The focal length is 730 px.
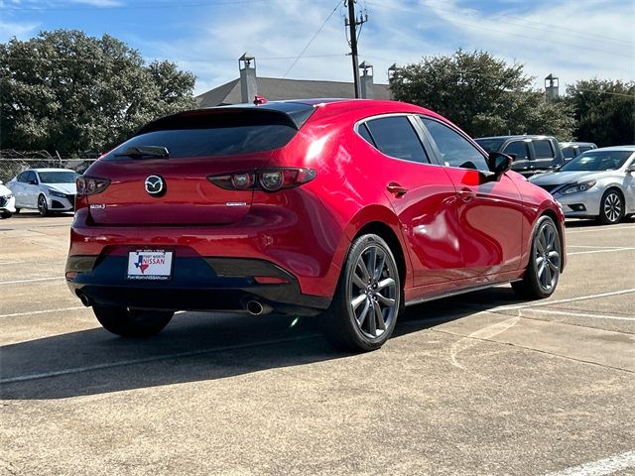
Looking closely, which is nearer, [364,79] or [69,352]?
[69,352]

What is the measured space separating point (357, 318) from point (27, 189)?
21376 mm

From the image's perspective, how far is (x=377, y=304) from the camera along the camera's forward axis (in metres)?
4.60

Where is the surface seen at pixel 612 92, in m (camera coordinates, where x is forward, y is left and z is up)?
(60.03, -24.36, 11.99)

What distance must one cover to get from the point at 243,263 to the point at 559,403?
1790 mm

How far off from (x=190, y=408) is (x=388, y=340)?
1800 mm

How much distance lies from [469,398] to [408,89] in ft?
165

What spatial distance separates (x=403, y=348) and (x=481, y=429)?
153 centimetres

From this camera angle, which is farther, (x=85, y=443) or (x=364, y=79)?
(x=364, y=79)

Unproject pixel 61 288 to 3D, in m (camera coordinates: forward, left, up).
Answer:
(7.67, 2.70, -0.53)

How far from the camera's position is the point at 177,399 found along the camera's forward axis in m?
3.64

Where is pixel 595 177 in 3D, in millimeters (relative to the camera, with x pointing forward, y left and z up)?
(14148, -5412, 1187)

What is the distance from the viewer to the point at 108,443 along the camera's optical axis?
9.97ft

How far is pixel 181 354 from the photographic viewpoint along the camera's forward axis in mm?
4672

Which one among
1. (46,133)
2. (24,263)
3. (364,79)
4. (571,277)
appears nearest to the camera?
(571,277)

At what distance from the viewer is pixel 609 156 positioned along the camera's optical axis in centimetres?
1509

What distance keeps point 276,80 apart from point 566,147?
44.4m

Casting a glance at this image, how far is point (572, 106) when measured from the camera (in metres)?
57.6

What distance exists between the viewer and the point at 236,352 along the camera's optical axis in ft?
15.3

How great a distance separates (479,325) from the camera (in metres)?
5.38

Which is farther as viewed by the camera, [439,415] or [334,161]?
[334,161]

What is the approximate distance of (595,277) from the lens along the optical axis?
24.7 feet

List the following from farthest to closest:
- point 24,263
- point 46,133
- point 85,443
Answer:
point 46,133, point 24,263, point 85,443
